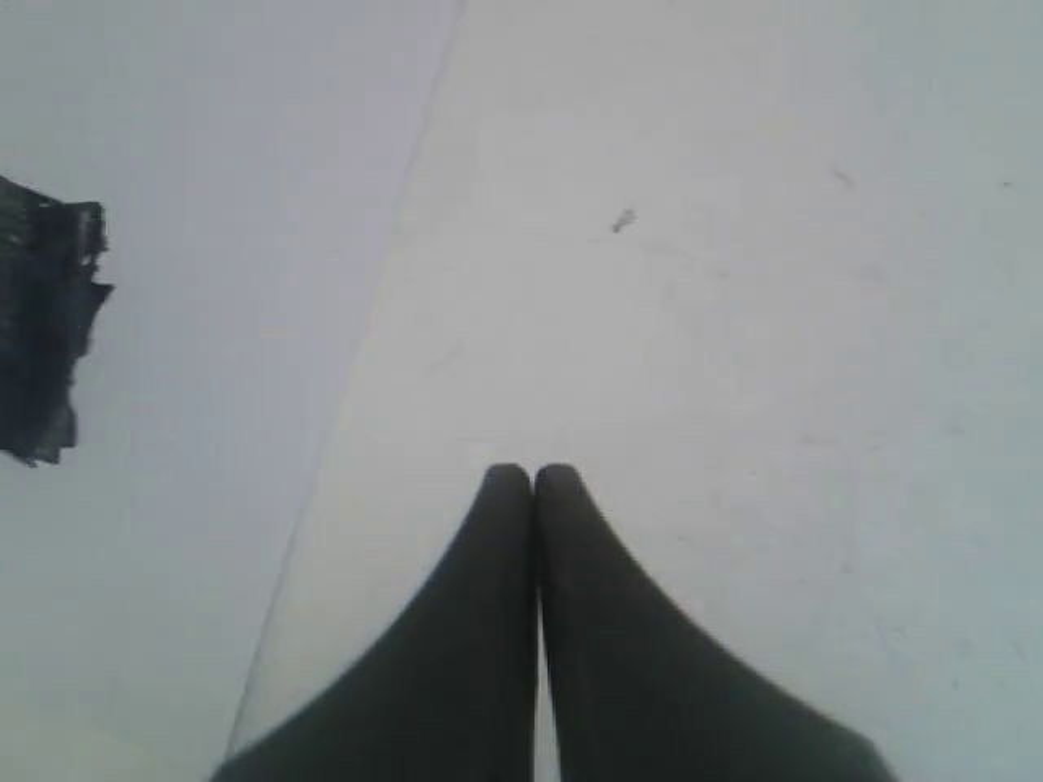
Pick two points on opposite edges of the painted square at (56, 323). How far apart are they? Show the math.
Physical size ≈ 8.1 cm
Edges: (56, 199), (56, 463)
Size in the image = 463 - 199 = 264 px
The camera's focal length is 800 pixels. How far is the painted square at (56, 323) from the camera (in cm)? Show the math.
Distance from the camera = focal length · physical size / size in the image = 800 · 8.1 / 264 = 24.5 cm
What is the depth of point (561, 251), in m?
0.22
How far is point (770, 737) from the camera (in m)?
0.06
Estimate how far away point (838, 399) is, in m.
0.22
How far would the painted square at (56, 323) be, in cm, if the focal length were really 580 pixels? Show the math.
Distance from the camera = focal length · physical size / size in the image = 580 · 8.1 / 264 = 17.8 cm
